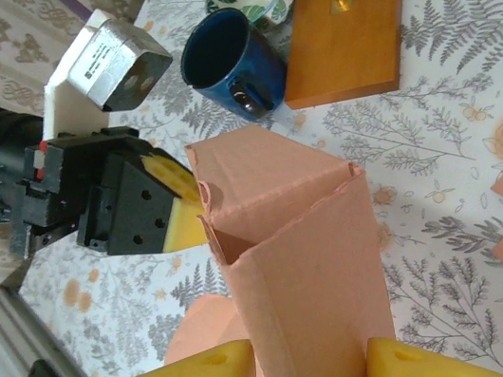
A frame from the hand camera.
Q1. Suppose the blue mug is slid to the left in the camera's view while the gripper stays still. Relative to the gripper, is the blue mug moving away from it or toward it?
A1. Away from it

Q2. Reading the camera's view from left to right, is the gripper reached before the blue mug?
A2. No

